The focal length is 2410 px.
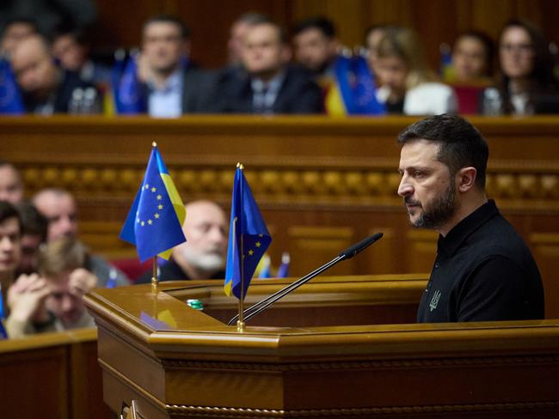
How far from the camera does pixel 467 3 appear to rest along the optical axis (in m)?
18.7

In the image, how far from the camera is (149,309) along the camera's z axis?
5.49 metres

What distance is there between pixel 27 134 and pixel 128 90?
1223 mm

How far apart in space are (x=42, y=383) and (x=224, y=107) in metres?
5.57

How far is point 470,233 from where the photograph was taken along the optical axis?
5656mm

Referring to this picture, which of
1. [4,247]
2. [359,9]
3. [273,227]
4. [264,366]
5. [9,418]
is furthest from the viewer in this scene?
[359,9]

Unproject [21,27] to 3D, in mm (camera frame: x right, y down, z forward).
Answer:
(-1824, -1290, 17016)

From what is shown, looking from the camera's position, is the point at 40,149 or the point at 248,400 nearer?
the point at 248,400

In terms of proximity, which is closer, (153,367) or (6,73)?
(153,367)

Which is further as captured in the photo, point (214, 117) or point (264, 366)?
point (214, 117)

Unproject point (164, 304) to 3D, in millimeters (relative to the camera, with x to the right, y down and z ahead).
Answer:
(-268, 222, 5637)

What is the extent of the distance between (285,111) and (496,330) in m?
8.48

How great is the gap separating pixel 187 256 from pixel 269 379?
471cm

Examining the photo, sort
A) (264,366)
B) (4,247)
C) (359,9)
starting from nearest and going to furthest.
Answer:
(264,366), (4,247), (359,9)

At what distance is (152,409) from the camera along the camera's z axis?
5176mm

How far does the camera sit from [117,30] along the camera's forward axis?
20.3m

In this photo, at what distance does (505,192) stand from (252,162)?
1.44 meters

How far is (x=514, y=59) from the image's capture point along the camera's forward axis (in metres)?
12.7

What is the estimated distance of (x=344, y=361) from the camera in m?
4.75

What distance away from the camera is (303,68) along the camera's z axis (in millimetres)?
14305

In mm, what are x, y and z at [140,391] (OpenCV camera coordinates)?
(-302, 396, 5242)

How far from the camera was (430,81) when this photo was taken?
42.5 ft

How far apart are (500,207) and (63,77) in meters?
4.27
